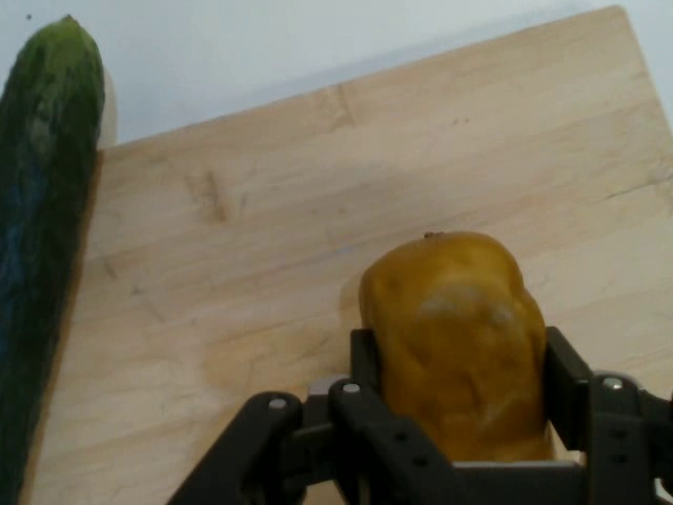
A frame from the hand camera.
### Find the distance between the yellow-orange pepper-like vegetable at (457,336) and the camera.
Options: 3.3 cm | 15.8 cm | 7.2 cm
15.8 cm

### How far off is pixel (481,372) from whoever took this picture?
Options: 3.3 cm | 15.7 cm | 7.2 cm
15.7 cm

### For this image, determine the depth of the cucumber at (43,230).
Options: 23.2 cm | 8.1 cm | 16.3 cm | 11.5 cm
23.2 cm

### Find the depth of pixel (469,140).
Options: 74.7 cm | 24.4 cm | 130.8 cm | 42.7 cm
24.4 cm

